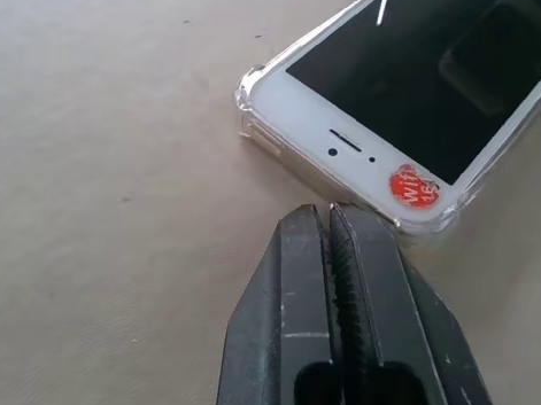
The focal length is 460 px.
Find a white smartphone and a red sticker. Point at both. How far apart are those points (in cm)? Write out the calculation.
White smartphone: at (357, 85), depth ≈ 11.3 cm
Red sticker: at (416, 192), depth ≈ 9.9 cm
Offset across the image ≈ 2.9 cm
Depth offset = 11.3 - 9.9 = 1.4 cm
Distance = √(offset across the image² + depth offset²) = √(2.9² + 1.4²) = 3.2 cm
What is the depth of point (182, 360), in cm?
8.4
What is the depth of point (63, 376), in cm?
8.2
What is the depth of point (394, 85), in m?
0.11
